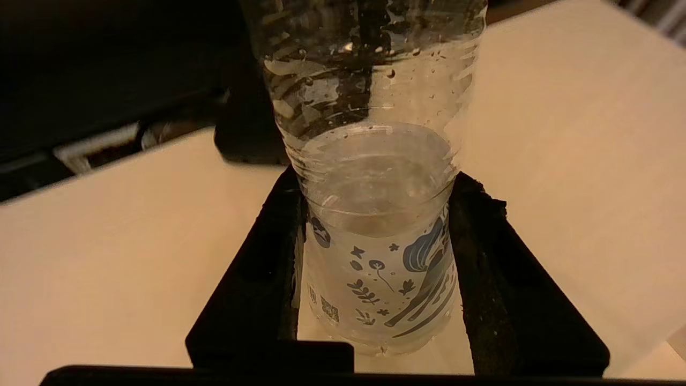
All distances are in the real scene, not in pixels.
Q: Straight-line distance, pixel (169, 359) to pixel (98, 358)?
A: 3.9 cm
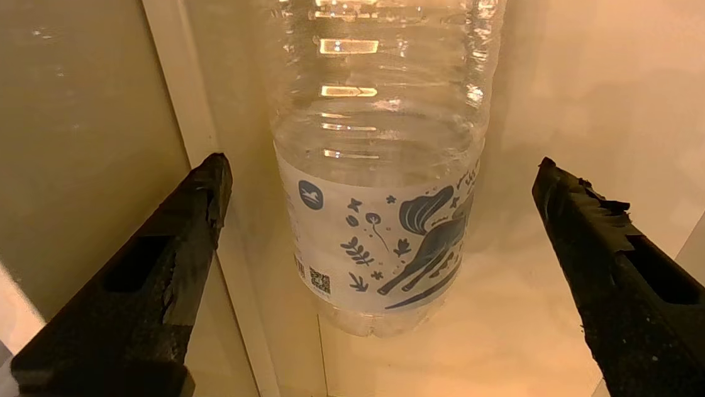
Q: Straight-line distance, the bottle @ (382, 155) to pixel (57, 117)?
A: 7.8 cm
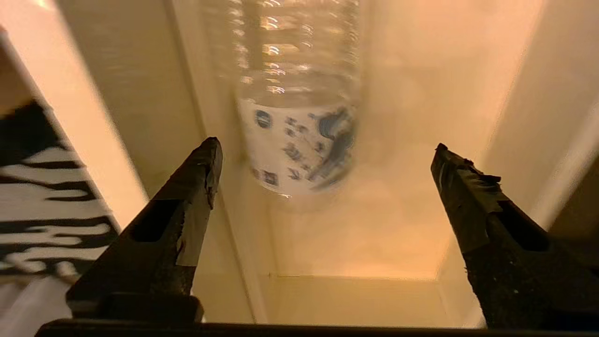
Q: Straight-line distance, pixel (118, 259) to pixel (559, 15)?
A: 22.8 cm
